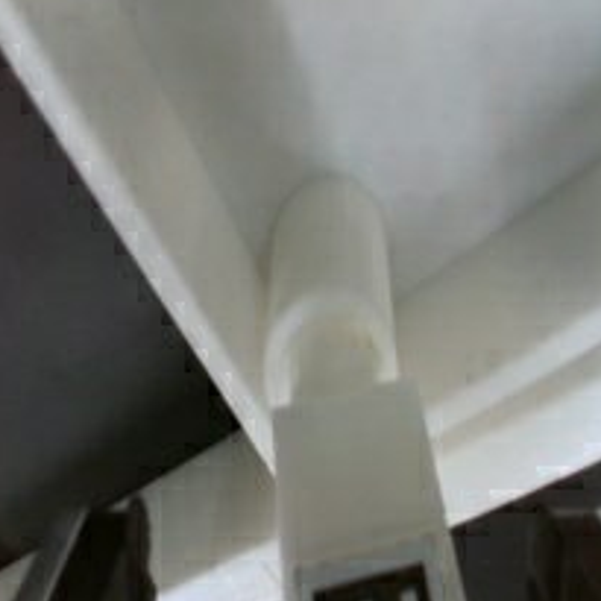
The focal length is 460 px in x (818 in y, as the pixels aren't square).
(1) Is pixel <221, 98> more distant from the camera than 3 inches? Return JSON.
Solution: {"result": true}
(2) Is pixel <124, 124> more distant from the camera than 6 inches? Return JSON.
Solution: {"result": false}
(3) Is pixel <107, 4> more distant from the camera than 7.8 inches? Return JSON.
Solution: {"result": false}
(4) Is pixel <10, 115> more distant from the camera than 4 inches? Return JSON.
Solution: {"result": true}
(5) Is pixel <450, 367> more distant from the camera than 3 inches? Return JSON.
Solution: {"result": true}
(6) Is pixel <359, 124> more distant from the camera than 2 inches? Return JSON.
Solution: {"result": true}
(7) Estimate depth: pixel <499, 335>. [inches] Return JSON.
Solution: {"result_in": 4.7}
